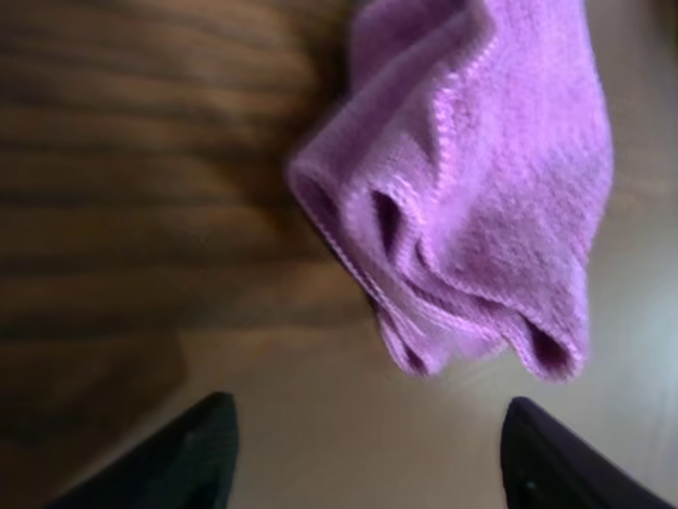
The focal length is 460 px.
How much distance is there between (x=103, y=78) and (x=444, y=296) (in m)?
0.098

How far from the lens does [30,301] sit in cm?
8.9

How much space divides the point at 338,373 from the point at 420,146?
0.072m

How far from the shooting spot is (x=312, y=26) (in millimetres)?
138

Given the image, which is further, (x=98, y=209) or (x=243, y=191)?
(x=243, y=191)

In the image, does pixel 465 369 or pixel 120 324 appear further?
pixel 465 369

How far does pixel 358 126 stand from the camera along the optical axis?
11.6 cm

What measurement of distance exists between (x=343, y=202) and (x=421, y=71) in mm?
41

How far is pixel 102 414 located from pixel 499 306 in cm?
10.2

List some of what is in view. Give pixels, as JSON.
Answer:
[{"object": "cloth", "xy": [478, 184]}]

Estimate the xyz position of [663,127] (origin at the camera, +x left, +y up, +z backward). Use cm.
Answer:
(-33.1, 12.9, -44.6)

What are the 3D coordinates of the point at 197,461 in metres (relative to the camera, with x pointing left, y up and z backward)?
(0.023, -0.034, -0.076)

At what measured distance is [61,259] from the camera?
0.093 m

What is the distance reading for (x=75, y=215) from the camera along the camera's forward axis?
0.312 feet

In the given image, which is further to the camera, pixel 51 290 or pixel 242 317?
pixel 242 317

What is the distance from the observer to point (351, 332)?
14.4 centimetres

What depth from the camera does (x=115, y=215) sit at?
10.0 cm

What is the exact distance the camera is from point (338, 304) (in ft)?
0.462
